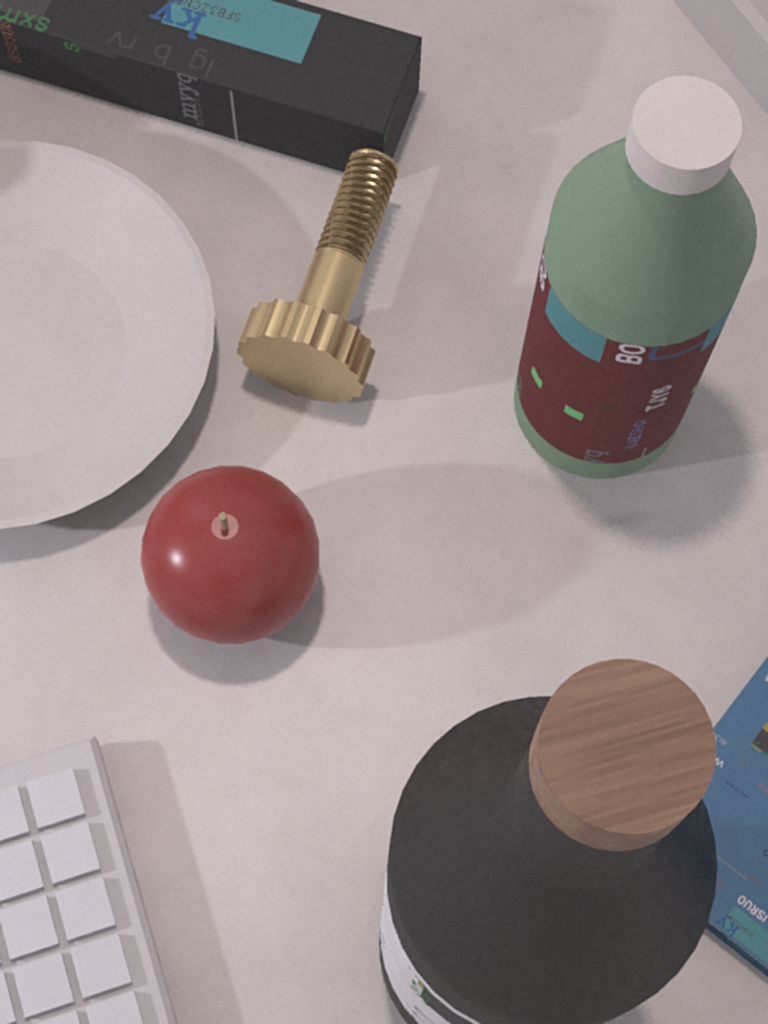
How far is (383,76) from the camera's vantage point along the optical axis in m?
0.645

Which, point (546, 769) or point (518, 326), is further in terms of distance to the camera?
point (518, 326)

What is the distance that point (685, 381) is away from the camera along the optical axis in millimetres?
563

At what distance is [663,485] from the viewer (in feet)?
2.061

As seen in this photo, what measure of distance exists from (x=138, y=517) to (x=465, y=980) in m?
0.283

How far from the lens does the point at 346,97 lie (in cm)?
64.1

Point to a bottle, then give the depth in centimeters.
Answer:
(553, 855), 31.9 centimeters

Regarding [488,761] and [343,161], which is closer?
[488,761]

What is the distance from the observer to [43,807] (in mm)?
566

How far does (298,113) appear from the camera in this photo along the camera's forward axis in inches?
25.33

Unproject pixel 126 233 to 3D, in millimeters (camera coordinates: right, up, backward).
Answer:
(-97, 105, -646)

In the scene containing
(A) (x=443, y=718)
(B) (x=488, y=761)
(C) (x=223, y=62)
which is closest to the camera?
(B) (x=488, y=761)

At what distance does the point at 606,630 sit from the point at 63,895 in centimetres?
20.8

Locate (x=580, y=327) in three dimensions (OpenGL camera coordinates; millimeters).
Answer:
(61, 57, -530)

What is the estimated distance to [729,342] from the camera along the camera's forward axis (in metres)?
0.649

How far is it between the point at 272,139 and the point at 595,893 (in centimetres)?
40.3

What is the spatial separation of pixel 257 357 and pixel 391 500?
0.071 m

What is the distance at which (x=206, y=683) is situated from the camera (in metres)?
0.599
